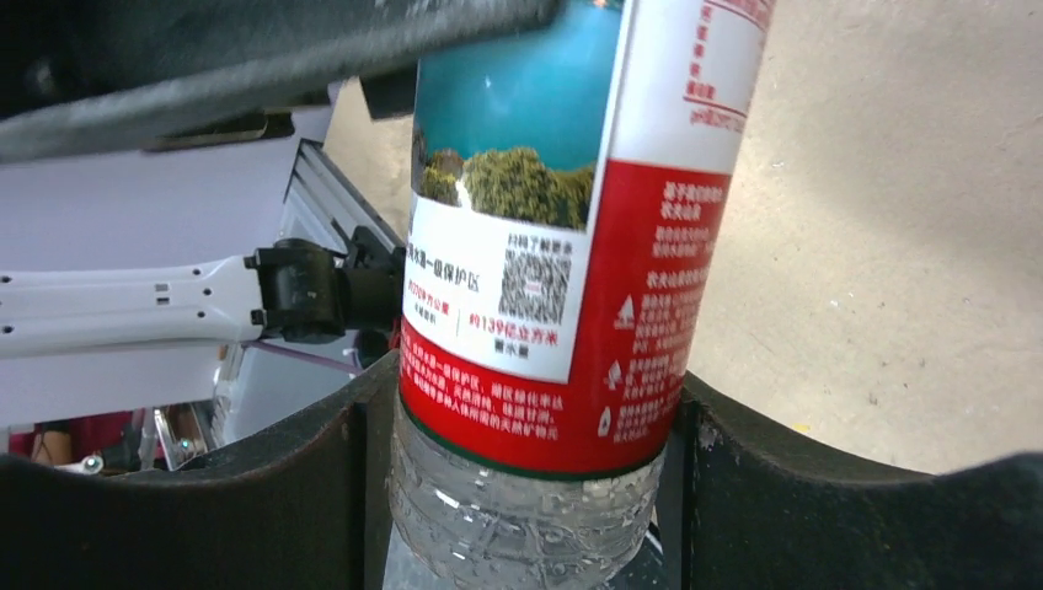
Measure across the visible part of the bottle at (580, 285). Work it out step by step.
Real size ≈ 5.3 cm
Edges: (409, 245), (696, 313)
Size in pixels = √((696 − 409)² + (313 − 245)²) = 295 px
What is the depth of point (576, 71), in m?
0.073
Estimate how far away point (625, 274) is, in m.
0.082
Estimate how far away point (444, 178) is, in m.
0.085
